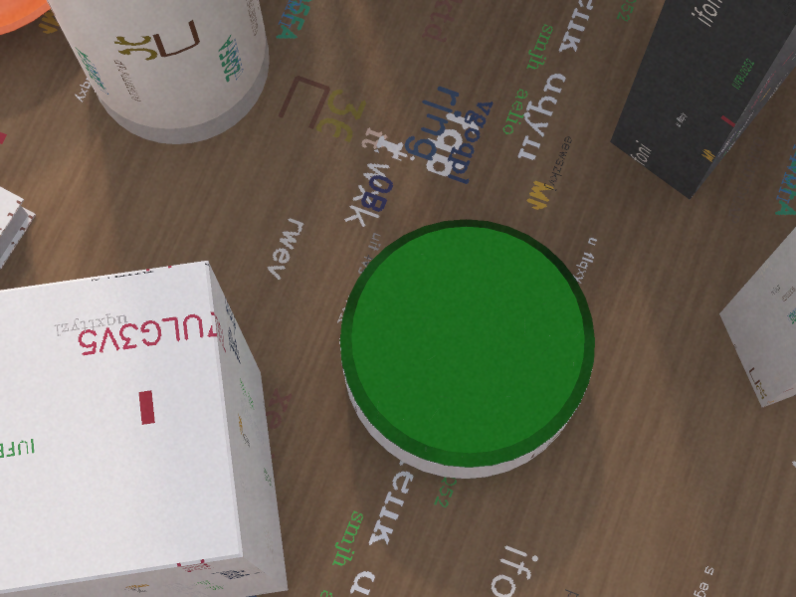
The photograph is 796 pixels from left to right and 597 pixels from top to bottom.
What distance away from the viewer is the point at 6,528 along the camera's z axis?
0.333m

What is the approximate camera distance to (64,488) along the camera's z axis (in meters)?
0.336

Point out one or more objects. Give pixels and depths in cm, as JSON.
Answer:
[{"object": "can", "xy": [466, 347], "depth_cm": 44.9}]

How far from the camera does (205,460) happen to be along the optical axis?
337 mm

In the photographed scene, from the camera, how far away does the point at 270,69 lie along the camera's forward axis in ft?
1.687

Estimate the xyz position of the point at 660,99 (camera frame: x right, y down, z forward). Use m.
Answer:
(0.087, -0.066, 0.452)

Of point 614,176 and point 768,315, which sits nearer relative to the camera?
point 768,315

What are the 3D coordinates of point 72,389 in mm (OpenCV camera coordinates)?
(-82, 23, 342)

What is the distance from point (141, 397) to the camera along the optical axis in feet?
1.121

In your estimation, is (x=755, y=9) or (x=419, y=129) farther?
(x=419, y=129)

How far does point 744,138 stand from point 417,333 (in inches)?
5.98

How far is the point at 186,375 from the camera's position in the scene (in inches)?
13.51

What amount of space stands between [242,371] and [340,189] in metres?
0.116

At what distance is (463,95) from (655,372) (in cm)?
12.6

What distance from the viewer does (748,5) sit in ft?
1.221

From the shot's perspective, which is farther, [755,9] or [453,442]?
[453,442]

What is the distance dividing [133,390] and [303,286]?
155mm

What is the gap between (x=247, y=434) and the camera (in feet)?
1.289
